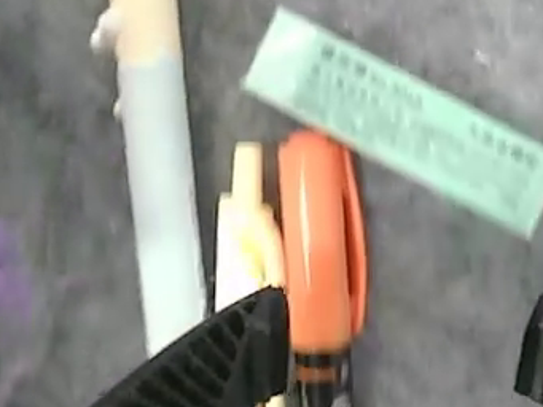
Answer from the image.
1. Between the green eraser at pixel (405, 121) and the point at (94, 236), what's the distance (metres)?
0.067 metres
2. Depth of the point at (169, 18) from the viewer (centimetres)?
13.8 centimetres
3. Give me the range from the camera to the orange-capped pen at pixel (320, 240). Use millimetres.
137 millimetres
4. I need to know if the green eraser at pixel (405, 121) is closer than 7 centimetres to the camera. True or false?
False
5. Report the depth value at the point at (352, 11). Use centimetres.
14.4 centimetres
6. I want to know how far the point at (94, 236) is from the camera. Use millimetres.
150 millimetres
